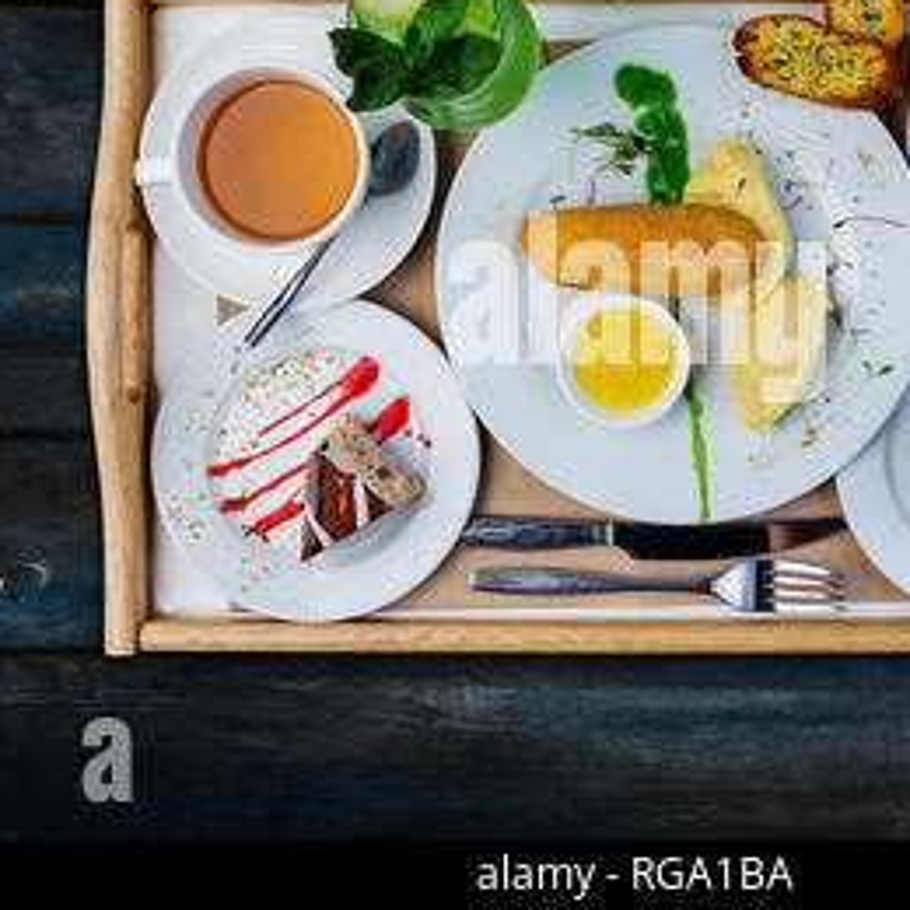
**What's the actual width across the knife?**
17 millimeters, roughly.

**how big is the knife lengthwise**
It comes to about 203 millimeters.

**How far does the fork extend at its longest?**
Probably 202 millimeters.

